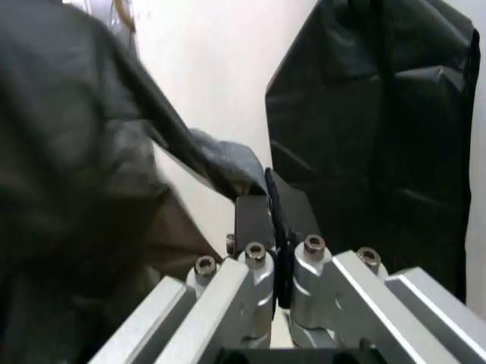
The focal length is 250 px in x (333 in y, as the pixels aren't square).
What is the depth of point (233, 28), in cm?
55.1
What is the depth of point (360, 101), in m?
0.375
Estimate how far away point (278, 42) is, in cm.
47.7
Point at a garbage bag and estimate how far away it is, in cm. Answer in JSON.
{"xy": [370, 96], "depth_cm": 36.5}
